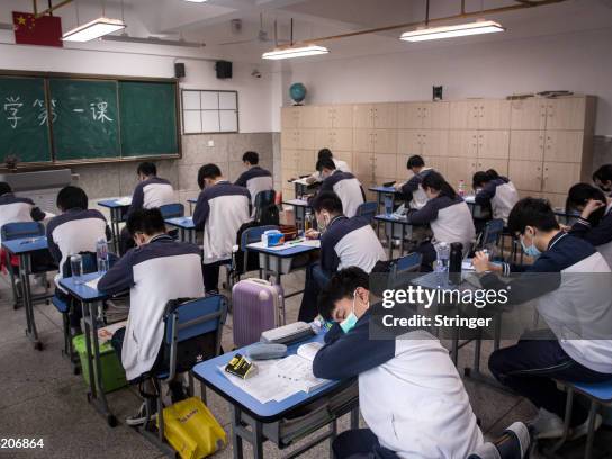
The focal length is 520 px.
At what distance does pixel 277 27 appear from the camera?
9.30 m

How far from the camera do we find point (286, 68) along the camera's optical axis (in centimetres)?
1131

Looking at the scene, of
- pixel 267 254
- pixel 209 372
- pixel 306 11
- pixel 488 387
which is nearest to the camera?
pixel 209 372

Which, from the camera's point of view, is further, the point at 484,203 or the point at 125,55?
the point at 125,55

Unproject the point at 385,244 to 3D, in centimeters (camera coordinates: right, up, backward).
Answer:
(122, -23, -808)

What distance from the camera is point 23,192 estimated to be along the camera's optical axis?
736 centimetres

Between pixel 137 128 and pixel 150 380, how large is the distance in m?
6.98

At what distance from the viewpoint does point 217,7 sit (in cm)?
724

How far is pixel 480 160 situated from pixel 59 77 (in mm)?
6682

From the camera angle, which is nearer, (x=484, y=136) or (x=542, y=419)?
(x=542, y=419)

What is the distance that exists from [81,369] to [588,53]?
7.49m

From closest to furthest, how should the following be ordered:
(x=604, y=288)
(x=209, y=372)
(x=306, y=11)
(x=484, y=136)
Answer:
(x=209, y=372), (x=604, y=288), (x=306, y=11), (x=484, y=136)

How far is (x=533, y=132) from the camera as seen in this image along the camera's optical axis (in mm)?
7598

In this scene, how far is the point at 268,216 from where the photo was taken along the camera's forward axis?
6.14m

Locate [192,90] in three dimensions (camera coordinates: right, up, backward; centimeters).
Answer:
(-215, 265, -998)

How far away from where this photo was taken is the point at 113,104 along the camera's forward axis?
28.9ft

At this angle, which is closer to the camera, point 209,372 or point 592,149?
point 209,372

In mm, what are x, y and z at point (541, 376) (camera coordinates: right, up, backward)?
(1332, -830, -2958)

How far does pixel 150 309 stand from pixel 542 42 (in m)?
7.25

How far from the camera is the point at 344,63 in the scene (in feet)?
34.2

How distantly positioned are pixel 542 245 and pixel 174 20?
721 centimetres

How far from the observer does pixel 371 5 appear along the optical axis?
752 centimetres

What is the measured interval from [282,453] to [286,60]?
9.54 metres
